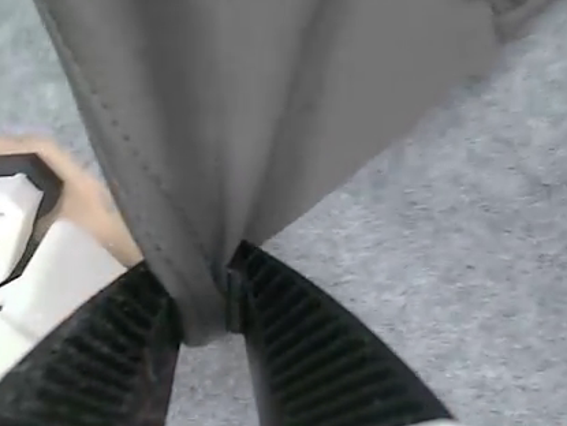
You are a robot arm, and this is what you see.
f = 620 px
[request] how far is it point (511,291) to point (533,33)
Report lengths in inches. Return JSON.
[reply] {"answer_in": 3.3}
[request] How far does point (197,317) lie from the point of view of this shot? Report lengths in inches. Return JSON.
[reply] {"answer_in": 4.8}
[request] How far would I have to move to get from point (197,317) to point (526,21) in a straight line? Report lengths in inches. Return JSON.
[reply] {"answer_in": 4.5}
[request] Depth estimate for point (526,21), please. Report lengths in inches. Return JSON.
[reply] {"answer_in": 6.4}
